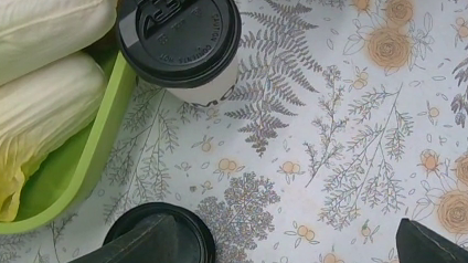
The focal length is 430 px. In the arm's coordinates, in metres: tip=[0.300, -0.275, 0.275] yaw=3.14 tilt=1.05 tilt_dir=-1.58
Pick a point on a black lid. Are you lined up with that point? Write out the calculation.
Black lid: pixel (178, 31)
Going straight down, the gripper lands at: (286, 244)
Error right in the image: about -0.077 m
Error up in the image: about 0.146 m
Image right, in the arm's axes = (cos(yaw), sin(yaw)) = (cos(3.14), sin(3.14)) = (-1.000, 0.002)
Image up, in the arm's axes = (-sin(yaw), cos(yaw)) = (-0.002, -1.000)
Move = error right * image right + error up * image up = -0.077 * (-1.000, 0.002) + 0.146 * (-0.002, -1.000) = (0.077, -0.146) m
Goal = tip + move = (0.300, -0.275) + (0.077, -0.146) = (0.377, -0.421) m
Distance to move = sqrt(0.077^2 + (-0.146)^2) = 0.165 m
Lined up (within 0.02 m)? 0.165 >= 0.02, so no
